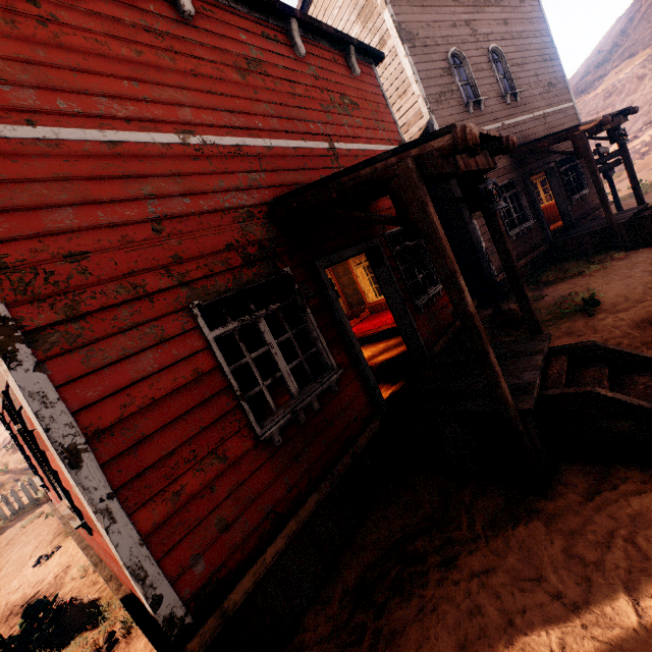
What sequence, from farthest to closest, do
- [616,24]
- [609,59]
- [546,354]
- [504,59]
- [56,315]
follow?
[616,24] > [609,59] > [504,59] > [546,354] > [56,315]

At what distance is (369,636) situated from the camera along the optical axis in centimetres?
282

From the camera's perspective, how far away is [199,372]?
3.02m

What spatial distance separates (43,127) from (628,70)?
60155 mm

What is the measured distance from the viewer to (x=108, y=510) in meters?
2.32

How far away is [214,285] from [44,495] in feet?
43.1

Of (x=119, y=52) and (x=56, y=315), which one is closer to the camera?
(x=56, y=315)

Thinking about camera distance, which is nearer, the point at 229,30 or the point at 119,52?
the point at 119,52

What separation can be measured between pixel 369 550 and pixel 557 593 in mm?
1802

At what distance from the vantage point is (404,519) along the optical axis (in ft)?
12.7

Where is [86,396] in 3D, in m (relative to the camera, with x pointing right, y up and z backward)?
(-1.77, -0.52, -2.40)

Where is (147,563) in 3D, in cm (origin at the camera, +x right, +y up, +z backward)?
(-132, -175, -240)

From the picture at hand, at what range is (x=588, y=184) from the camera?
12.2 m

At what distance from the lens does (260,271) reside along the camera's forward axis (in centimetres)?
380

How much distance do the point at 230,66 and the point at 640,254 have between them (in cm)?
1023

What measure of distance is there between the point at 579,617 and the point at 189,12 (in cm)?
694

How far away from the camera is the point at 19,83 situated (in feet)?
8.45

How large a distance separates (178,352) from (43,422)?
1.02 meters

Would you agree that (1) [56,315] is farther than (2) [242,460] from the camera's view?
No

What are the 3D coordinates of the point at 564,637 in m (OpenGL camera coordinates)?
(1.65, -2.15, -2.25)

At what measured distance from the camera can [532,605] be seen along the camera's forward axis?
8.27ft

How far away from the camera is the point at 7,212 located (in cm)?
235

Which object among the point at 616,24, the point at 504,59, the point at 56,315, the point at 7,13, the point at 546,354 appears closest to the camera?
the point at 56,315
